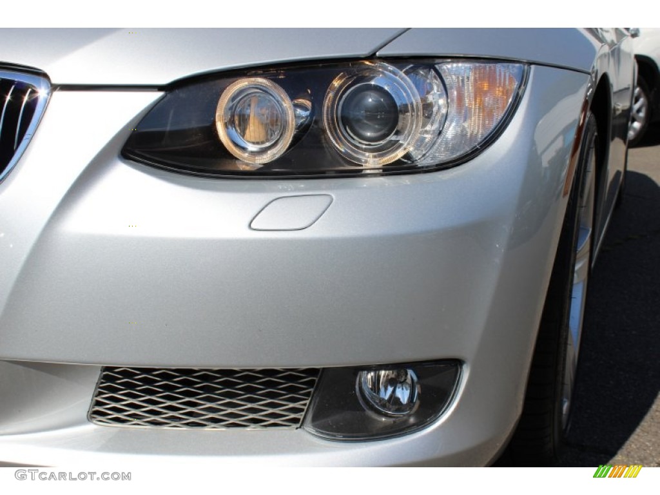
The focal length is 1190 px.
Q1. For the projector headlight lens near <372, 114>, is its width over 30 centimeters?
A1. No.

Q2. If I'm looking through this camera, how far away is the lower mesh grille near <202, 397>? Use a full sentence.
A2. Along the camera's viewing axis, the lower mesh grille near <202, 397> is 156.5 centimeters out.

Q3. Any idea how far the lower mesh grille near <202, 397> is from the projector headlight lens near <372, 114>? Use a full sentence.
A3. The projector headlight lens near <372, 114> lies at a distance from the lower mesh grille near <202, 397> of about 43.4 centimeters.

